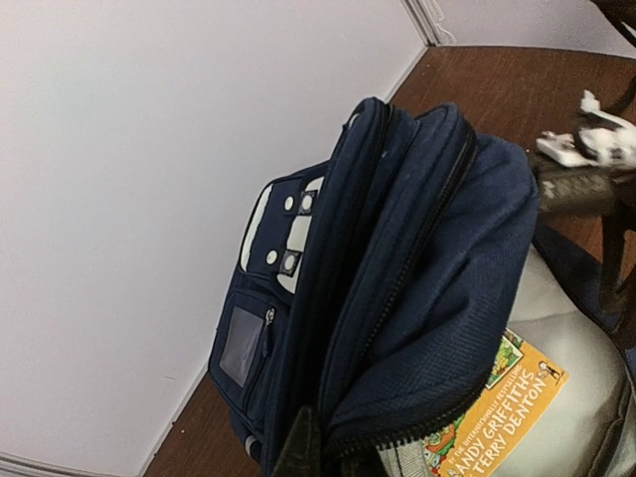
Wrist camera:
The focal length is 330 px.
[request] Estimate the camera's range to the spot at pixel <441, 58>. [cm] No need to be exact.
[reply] About 57 centimeters.
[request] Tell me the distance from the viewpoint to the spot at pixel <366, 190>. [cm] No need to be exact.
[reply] About 10 centimeters.
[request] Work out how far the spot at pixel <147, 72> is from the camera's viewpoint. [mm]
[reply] About 359 millimeters.
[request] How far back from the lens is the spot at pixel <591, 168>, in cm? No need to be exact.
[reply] About 10 centimeters.
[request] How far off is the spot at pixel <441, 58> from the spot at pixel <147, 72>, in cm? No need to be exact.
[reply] About 53 centimeters.
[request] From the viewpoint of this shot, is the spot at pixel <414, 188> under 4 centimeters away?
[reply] No.
